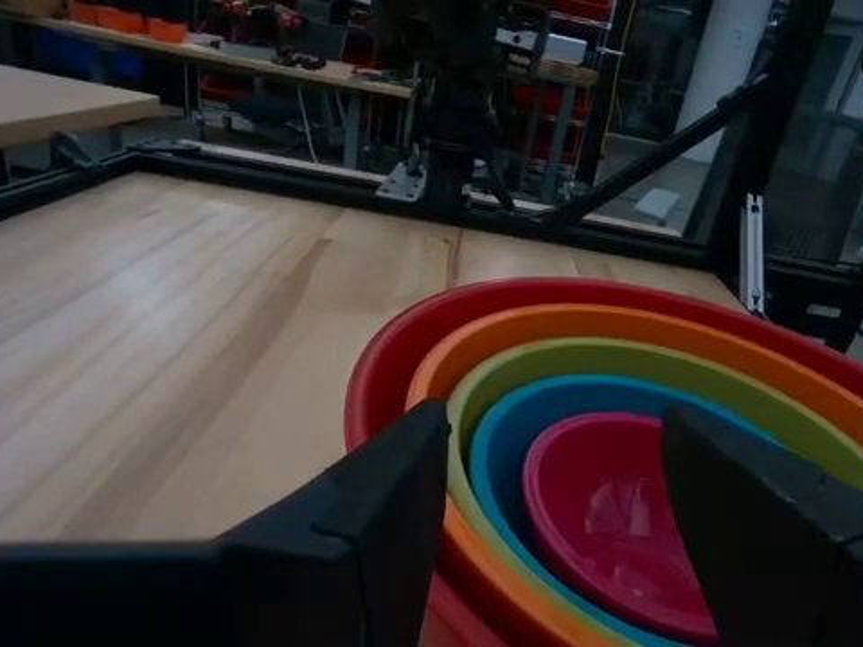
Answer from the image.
Compute the left/right, up/down and forward/back components of the move to the pink bowl @ (604, 496), in the hand frame.

right by 1.1 in, then down by 3.8 in, then forward by 4.4 in

Ignoring left-right and up-down, how far ahead of the fingers along the tool axis is the blue bowl @ (556, 398)?

5.1 in

